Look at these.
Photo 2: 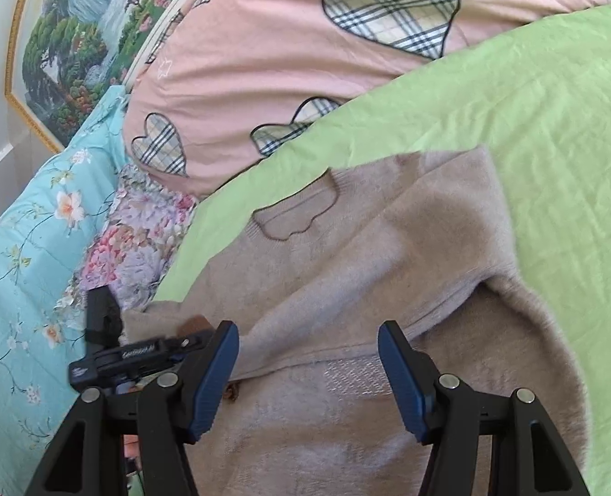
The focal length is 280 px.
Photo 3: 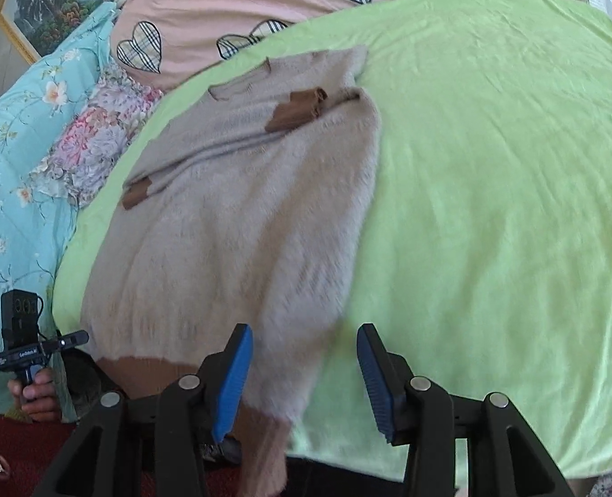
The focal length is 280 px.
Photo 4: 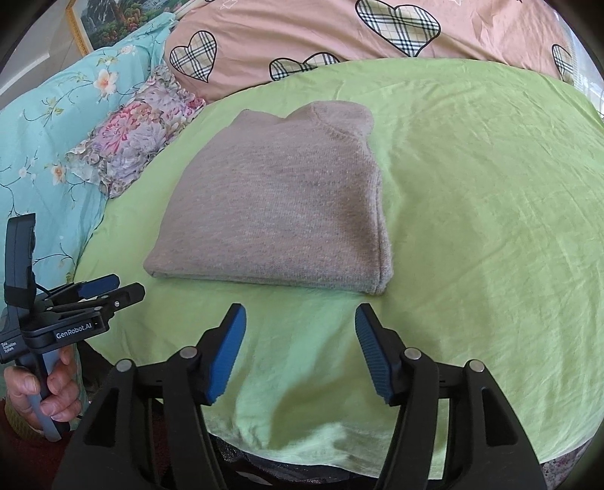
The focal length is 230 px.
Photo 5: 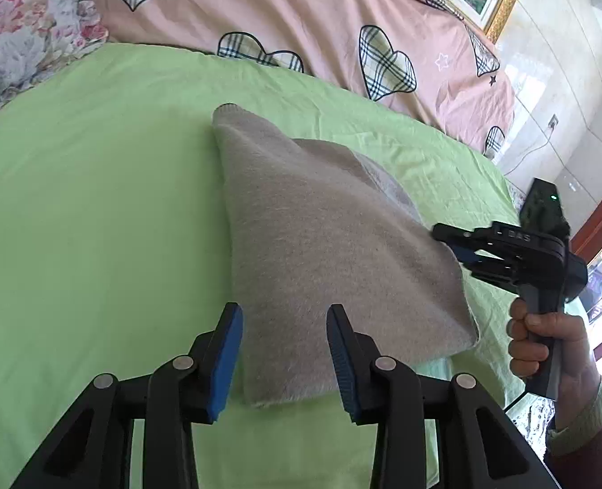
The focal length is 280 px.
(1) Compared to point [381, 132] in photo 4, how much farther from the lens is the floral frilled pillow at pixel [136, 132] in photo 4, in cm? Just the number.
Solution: 19.2
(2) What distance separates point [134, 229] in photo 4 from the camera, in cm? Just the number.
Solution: 33.4
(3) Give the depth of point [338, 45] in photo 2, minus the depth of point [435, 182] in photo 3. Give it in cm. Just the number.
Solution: 19.9
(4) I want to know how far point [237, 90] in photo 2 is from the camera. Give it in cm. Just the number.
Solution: 44.8
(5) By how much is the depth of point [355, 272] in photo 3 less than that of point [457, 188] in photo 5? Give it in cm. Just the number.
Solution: 41.4
